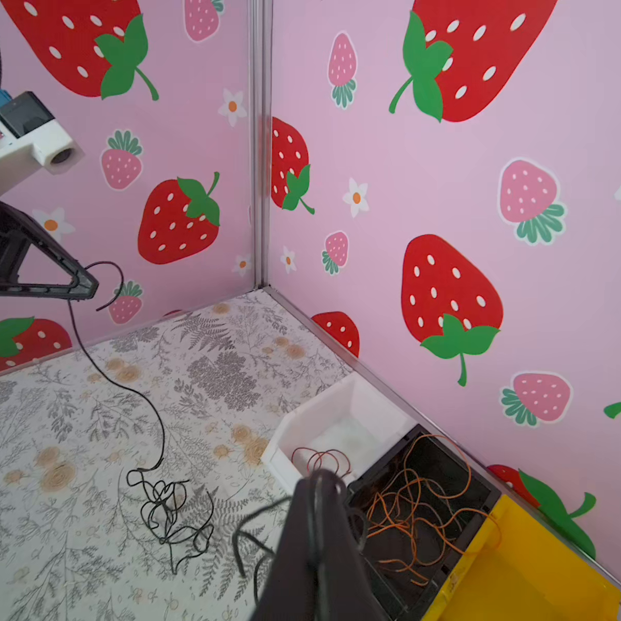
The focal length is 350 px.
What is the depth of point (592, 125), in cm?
35.0
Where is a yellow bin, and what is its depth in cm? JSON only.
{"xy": [520, 576], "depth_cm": 41.2}
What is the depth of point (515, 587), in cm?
40.3
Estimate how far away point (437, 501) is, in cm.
46.9
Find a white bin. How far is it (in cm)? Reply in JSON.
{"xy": [351, 419], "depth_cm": 57.8}
